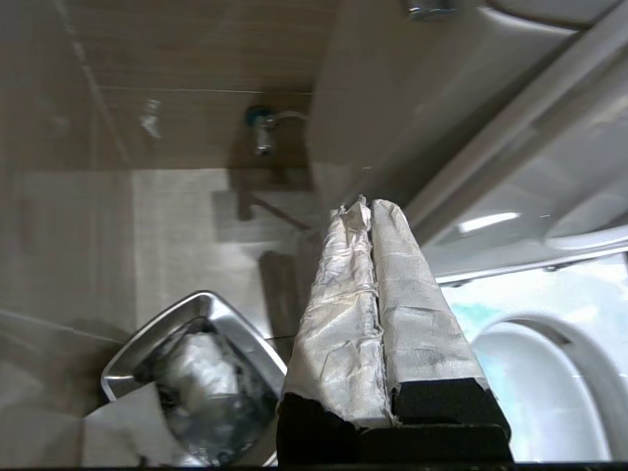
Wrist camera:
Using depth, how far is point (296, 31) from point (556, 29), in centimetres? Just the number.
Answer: 41.4
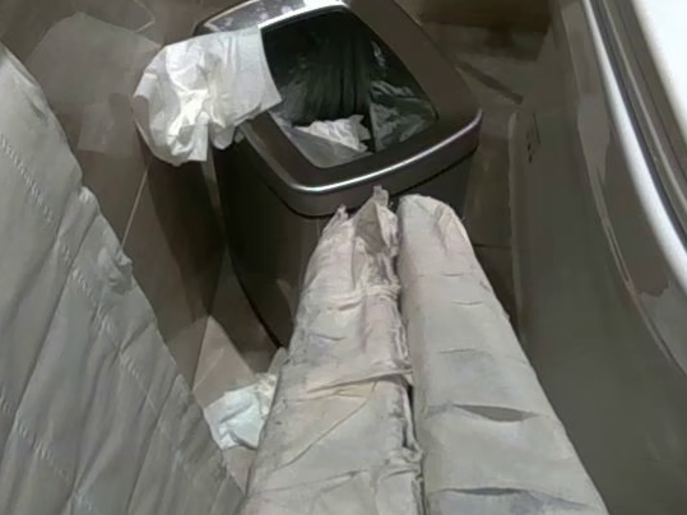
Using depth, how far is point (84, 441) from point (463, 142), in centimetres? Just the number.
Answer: 43.5
